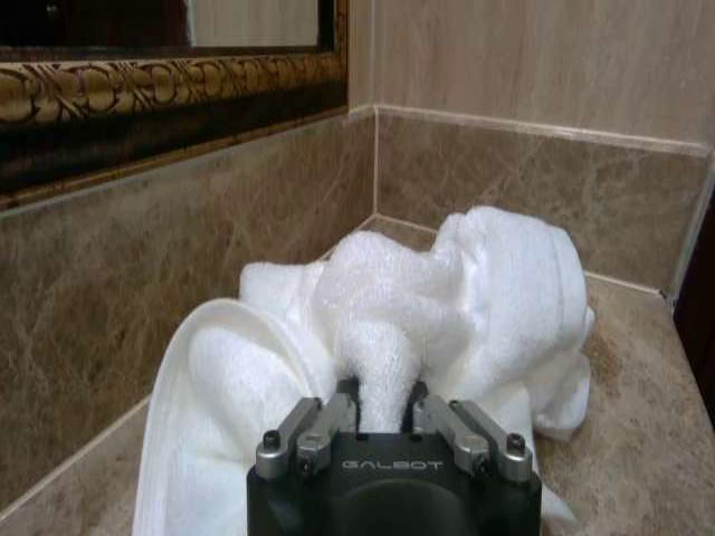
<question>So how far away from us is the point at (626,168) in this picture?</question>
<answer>About 15.2 in.</answer>
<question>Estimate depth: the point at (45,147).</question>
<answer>About 7.6 in.</answer>
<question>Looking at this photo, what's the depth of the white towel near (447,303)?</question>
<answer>About 8.3 in.</answer>
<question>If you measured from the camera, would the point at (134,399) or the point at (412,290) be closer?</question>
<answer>The point at (412,290).</answer>
